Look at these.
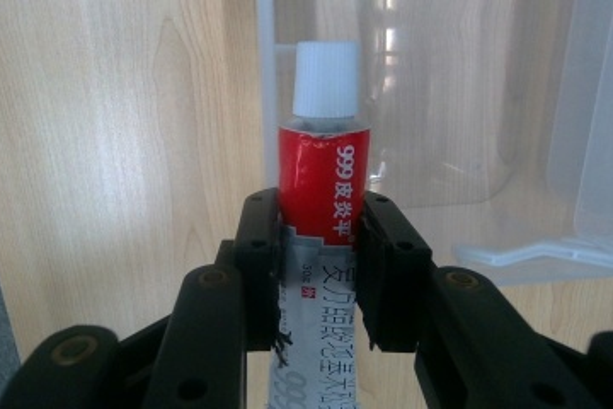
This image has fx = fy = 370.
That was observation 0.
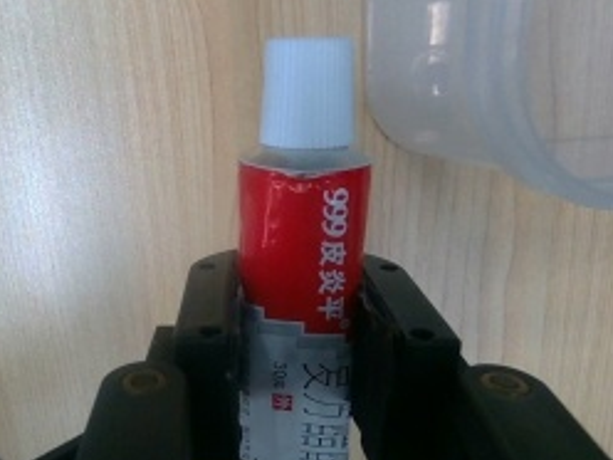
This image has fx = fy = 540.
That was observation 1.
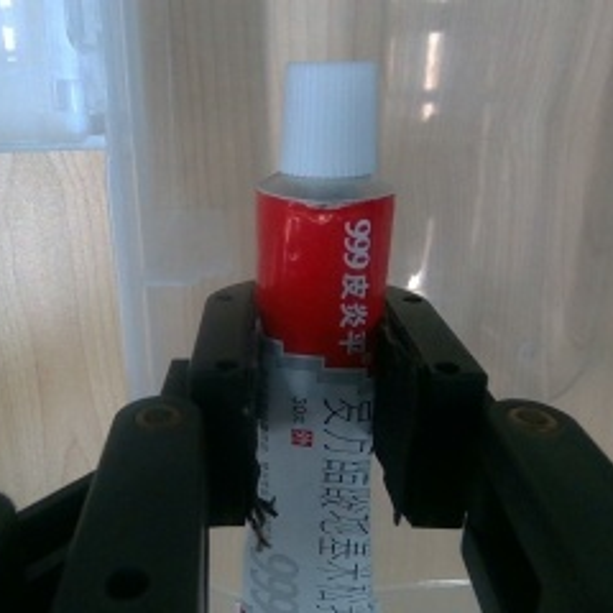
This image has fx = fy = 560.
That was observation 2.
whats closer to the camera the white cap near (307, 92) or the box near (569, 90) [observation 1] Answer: the white cap
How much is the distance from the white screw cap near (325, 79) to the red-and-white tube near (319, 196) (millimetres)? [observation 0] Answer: 26 millimeters
